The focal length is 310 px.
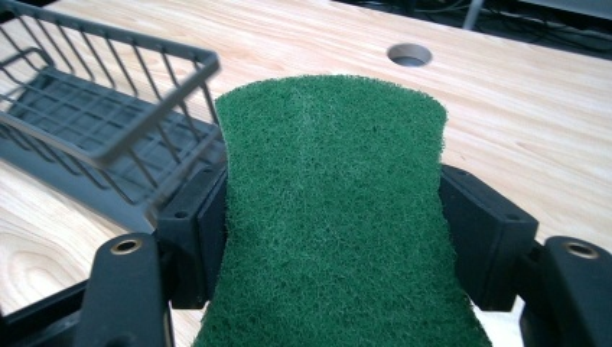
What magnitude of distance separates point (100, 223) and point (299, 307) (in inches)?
8.82

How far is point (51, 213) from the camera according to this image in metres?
0.244

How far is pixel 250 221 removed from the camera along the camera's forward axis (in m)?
0.082

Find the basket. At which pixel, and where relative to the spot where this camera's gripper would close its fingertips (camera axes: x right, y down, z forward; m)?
(93, 123), offset (-0.182, -0.047, 0.142)

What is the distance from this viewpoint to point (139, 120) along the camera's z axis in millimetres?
149

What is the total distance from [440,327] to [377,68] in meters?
0.313

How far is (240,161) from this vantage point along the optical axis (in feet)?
0.288

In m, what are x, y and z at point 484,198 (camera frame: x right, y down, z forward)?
(0.043, 0.006, 0.076)

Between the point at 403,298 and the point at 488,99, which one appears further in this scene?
the point at 488,99

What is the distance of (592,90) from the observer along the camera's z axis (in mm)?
301

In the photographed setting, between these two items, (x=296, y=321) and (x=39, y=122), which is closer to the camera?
(x=296, y=321)

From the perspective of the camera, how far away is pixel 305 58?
0.363 meters

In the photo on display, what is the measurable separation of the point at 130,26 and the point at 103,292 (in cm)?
49.4

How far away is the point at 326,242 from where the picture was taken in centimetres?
7.9

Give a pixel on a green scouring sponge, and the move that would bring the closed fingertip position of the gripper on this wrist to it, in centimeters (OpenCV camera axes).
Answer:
(335, 210), offset (-0.1, 0.3, -3.1)

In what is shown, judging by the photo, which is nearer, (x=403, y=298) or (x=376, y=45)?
(x=403, y=298)

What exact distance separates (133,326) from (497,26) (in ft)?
6.576

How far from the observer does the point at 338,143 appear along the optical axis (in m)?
0.087

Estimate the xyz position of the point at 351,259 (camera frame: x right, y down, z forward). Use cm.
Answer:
(1.1, 2.1, 7.7)
